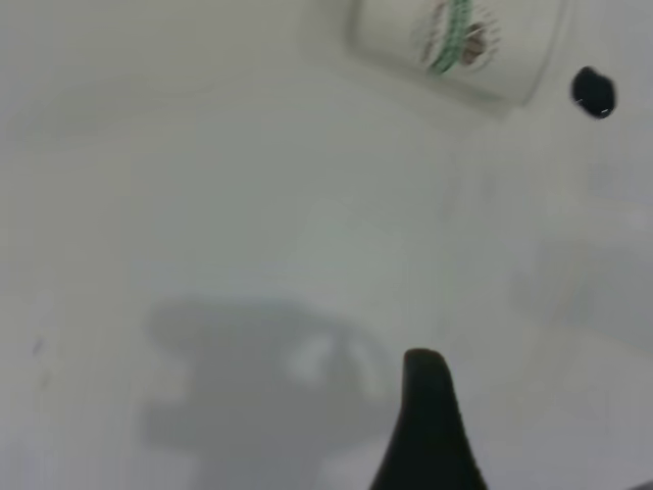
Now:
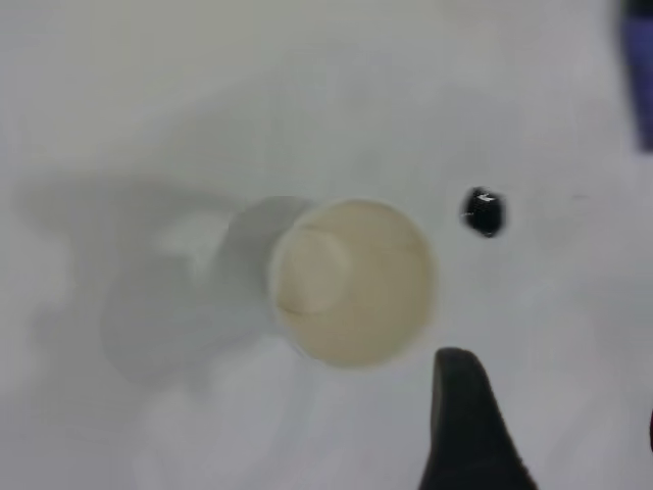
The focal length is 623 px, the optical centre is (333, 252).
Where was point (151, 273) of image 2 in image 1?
[270, 87]
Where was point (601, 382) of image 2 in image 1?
out of view
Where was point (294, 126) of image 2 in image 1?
out of view
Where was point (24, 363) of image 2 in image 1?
[145, 143]
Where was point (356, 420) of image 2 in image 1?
[442, 275]
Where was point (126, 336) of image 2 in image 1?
[236, 139]
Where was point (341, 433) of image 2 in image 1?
[424, 285]
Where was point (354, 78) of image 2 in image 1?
out of view
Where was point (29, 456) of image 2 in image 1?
[130, 228]
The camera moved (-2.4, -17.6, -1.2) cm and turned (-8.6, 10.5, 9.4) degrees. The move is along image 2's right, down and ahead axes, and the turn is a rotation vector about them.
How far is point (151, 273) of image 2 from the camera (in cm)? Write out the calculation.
In image 1: (270, 87)
Lens distortion: small
Corrected for the turn = (270, 87) rotated by (8.6, -10.5, -9.4) degrees = (107, -3)
Parallax in y = -3 - 273 = -276 px
Pixels from centre = -3 - 252 = -255 px
Depth = (focal length · move down - pixels from centre · move ahead) / parallax = (623 · (-17.6) - (-255) · (-1.2)) / (-276) = (-10964.8 - 306) / (-276) = -11270.8 / (-276) = 40.8 cm
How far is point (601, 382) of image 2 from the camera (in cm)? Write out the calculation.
In image 1: out of view, so can't triangulate
Estimated depth ≈ 50.2 cm
